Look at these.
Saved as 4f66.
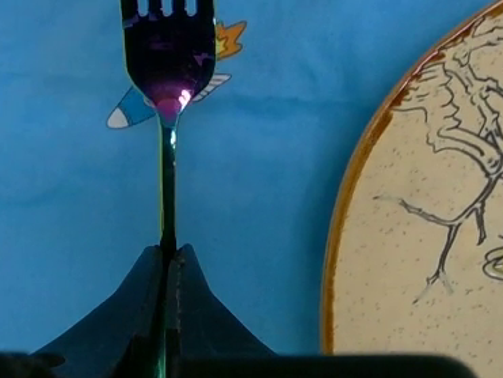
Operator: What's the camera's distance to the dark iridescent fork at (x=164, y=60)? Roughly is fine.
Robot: Approximately 131 millimetres.
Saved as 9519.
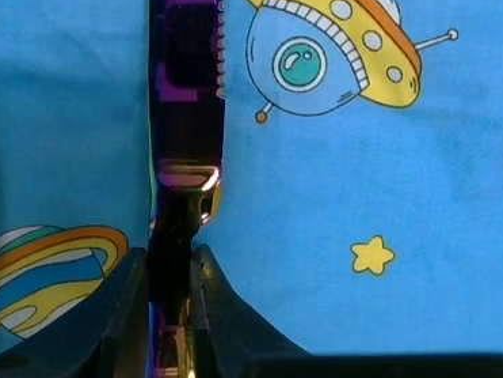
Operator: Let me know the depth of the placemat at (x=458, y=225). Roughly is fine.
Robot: Approximately 164 millimetres.
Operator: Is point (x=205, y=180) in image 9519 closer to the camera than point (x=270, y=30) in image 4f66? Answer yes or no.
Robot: Yes.
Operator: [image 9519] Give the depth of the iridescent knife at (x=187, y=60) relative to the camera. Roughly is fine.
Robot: Approximately 129 millimetres.
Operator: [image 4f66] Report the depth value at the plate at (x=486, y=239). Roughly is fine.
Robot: Approximately 169 millimetres.
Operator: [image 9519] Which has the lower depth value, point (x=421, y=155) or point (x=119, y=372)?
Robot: Point (x=119, y=372).
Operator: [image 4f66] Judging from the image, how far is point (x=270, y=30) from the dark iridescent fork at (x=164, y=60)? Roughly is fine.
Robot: Approximately 61 millimetres.
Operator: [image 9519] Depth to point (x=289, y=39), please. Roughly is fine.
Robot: Approximately 144 millimetres.
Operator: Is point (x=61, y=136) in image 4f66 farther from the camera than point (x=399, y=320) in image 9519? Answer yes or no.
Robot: Yes.
